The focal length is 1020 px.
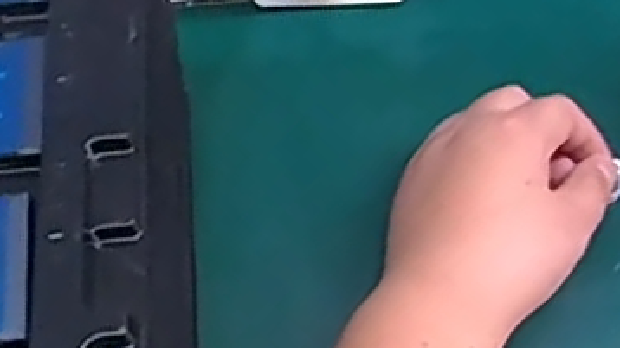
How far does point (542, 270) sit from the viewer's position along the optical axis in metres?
0.380

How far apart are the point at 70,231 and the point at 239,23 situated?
0.264m

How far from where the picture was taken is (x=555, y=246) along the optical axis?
15.22 inches

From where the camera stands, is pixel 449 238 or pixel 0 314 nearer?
pixel 0 314

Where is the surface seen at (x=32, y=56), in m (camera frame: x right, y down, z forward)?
(-0.084, -0.036, 0.305)

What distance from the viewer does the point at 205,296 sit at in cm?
42.0

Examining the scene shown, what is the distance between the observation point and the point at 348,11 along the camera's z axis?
1.692 ft

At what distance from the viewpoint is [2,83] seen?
30.1 centimetres

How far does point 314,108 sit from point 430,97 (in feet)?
0.179

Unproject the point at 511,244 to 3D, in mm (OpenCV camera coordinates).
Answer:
(73, 26, 377)

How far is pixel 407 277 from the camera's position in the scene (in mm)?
366

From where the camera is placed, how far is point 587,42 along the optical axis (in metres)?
0.504

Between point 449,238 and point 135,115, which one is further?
point 449,238

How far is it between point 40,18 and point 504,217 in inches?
7.08

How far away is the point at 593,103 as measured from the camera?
481mm

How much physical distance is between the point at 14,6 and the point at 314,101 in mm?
193

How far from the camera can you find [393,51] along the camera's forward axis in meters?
0.502

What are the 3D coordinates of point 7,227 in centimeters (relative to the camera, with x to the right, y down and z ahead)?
(-8.2, 1.4, 27.2)

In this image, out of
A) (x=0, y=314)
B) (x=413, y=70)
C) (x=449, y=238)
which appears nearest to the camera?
(x=0, y=314)

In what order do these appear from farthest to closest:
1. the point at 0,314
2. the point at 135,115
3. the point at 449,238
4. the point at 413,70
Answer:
the point at 413,70 > the point at 449,238 > the point at 135,115 > the point at 0,314

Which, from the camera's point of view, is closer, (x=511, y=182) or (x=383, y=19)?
(x=511, y=182)

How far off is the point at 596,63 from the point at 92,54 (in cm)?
27.8

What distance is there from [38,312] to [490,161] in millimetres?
195
